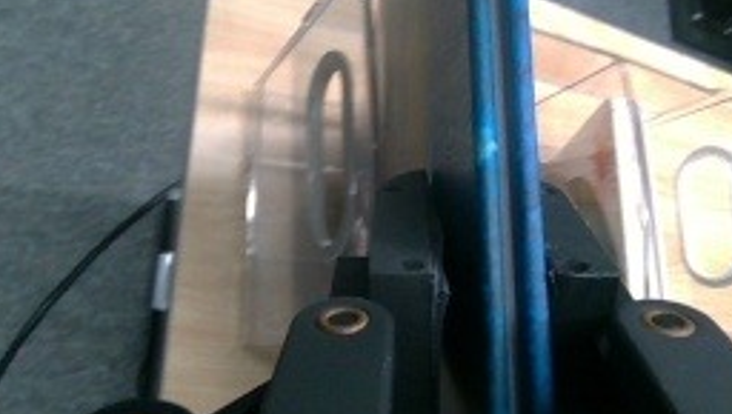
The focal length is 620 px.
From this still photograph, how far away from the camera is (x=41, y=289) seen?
2.792 ft

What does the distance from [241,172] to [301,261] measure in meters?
0.058

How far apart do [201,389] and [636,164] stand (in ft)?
0.806

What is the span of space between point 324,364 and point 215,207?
27.7cm

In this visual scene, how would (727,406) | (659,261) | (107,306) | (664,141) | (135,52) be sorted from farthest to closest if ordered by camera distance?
(135,52) → (107,306) → (664,141) → (659,261) → (727,406)

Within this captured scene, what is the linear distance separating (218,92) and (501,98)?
292 mm

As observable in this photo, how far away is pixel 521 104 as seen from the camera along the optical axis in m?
0.076

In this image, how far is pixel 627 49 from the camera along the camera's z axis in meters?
0.513

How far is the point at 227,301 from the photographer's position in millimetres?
327

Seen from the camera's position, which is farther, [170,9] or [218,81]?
[170,9]

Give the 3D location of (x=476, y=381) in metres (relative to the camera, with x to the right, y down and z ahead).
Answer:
(0.014, 0.022, 0.076)

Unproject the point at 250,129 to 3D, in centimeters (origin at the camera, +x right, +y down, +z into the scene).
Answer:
(-6.4, -4.3, 35.0)

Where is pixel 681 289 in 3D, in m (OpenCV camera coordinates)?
(0.185, 0.048, 0.350)

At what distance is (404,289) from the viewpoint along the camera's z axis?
79mm

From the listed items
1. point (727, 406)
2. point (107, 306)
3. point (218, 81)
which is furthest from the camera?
point (107, 306)

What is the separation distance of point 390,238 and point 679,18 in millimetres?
1939

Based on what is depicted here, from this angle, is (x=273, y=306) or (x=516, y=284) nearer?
(x=516, y=284)

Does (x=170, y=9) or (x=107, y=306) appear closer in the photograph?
(x=107, y=306)

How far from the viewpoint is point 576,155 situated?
14.55 inches

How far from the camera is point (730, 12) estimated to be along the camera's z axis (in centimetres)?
176.3

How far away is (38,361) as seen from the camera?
0.834 m

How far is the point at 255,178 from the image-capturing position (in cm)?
34.2

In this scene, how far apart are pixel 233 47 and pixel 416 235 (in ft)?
0.974
